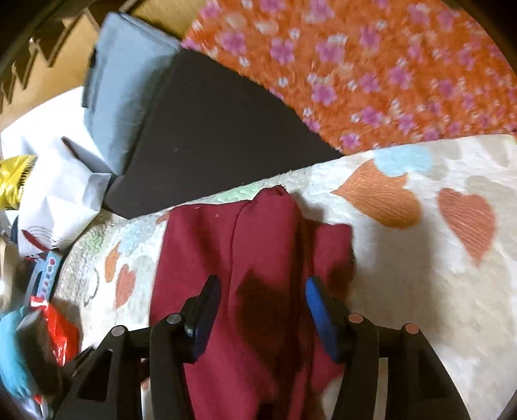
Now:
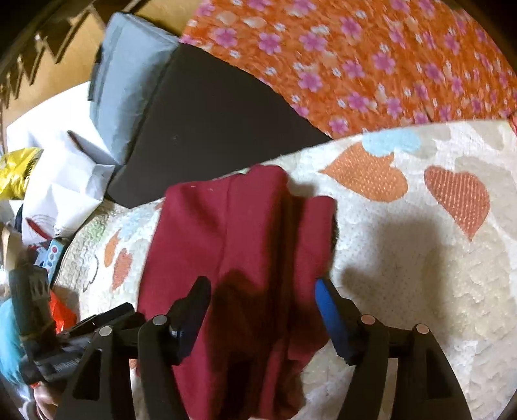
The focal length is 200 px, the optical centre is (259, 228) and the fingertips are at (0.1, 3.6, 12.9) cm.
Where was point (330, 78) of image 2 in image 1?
[345, 91]
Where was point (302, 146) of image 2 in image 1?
[312, 162]
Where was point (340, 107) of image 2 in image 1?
[352, 122]
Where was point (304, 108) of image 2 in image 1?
[316, 122]
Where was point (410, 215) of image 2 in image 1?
[422, 241]
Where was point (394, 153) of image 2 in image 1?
[407, 174]
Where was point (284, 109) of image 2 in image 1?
[295, 123]
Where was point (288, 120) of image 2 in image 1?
[298, 134]
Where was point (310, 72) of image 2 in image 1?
[324, 84]
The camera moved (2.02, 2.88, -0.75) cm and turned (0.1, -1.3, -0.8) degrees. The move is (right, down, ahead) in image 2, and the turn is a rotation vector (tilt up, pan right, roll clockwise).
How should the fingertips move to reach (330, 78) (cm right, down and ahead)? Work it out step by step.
Match in image 1: (345, 91)
Lens distortion: too large to triangulate
Depth by eye ~ 19.7 cm
Right of the camera ~ 9.4 cm
Down from the camera ~ -20.1 cm
Offset = (right, down, depth) - fingertips = (9.4, -20.1, 19.7) - (0.1, 3.6, 12.9) = (9.3, -23.7, 6.8) cm
Between the fingers? no
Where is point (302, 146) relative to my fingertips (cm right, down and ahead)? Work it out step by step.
Match in image 1: (312, 162)
Lens distortion: too large to triangulate
Depth by eye ~ 29.3 cm
Right of the camera ~ 6.8 cm
Down from the camera ~ -13.0 cm
Offset = (right, down, depth) - fingertips = (6.8, -13.0, 29.3) - (0.1, 3.6, 12.9) = (6.7, -16.6, 16.4) cm
Between the fingers? no
